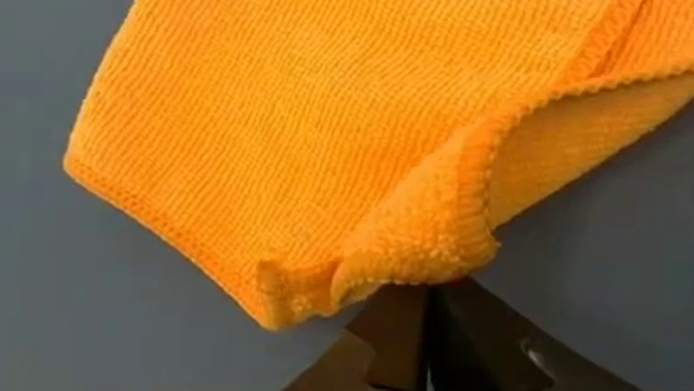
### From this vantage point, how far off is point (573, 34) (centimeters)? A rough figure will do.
12 cm

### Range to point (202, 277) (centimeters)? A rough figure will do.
17 cm

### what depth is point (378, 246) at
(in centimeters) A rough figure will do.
11 cm

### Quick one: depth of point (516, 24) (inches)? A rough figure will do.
5 in

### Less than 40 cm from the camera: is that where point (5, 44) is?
yes

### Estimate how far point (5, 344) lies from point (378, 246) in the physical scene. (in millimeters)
165 mm

